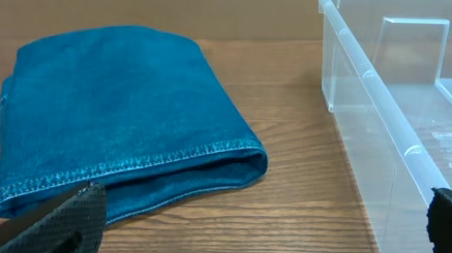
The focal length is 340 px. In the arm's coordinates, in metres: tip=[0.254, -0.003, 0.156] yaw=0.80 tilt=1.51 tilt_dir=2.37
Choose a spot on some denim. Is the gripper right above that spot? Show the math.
Denim: at (111, 122)
Spot straight below the gripper: below the image
Error right in the image ≈ -0.138 m
Error up in the image ≈ 0.180 m
Image right, in the arm's axes = (cos(yaw), sin(yaw)) = (cos(0.80), sin(0.80)) = (0.697, 0.717)
Image up, in the arm's axes = (-sin(yaw), cos(yaw)) = (-0.717, 0.697)
Move = error right × image right + error up × image up = -0.138 × (0.697, 0.717) + 0.180 × (-0.717, 0.697) = (-0.225, 0.027) m
New position = tip + move = (0.254, -0.003) + (-0.225, 0.027) = (0.029, 0.024) m
Distance to move = √((-0.225)² + 0.027²) = 0.227 m
Lined up (within 0.02 m)? 0.227 ≥ 0.02, so no
